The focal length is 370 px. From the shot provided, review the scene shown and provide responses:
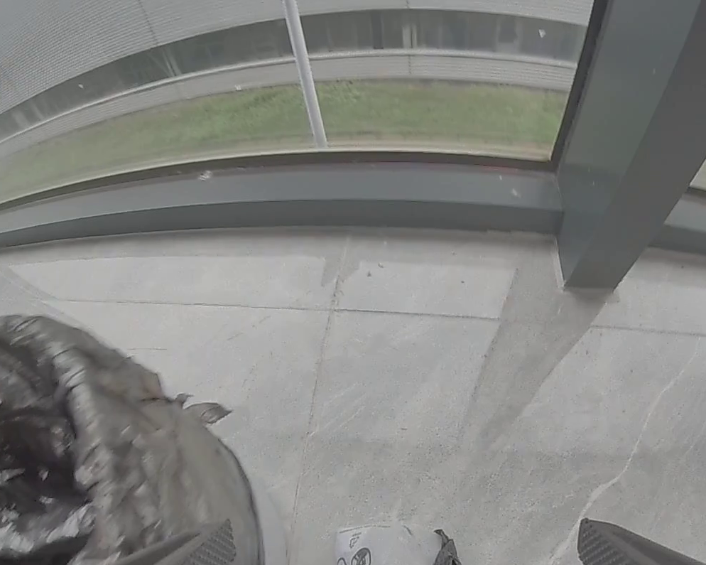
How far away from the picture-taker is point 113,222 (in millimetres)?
535

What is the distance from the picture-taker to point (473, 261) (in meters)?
0.41

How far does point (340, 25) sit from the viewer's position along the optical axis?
1.183 feet

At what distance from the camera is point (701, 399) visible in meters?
0.27

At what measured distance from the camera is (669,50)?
0.17m

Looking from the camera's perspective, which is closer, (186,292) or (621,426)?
(621,426)

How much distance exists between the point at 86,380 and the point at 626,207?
381 millimetres

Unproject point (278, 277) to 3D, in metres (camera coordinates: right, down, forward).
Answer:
(-0.089, -0.007, 0.443)

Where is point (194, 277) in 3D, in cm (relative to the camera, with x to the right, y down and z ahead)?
(-20.4, -1.0, 46.8)

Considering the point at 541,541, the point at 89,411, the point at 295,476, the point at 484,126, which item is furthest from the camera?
the point at 484,126

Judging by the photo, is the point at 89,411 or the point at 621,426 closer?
the point at 89,411

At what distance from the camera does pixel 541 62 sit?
1.107 feet

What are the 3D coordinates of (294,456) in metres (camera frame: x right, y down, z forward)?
(-0.059, 0.162, 0.326)

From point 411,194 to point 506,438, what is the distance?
28.7cm

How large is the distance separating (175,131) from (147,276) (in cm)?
20.4

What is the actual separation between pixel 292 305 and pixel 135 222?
30.7cm

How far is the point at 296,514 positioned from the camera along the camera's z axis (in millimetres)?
294

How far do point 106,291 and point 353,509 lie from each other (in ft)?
1.46

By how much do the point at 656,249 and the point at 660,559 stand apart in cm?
48.1

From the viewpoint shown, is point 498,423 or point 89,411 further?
point 498,423

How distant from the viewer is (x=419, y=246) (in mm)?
436

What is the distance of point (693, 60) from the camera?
0.16 metres

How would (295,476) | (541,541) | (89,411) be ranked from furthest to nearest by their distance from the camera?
(295,476), (541,541), (89,411)
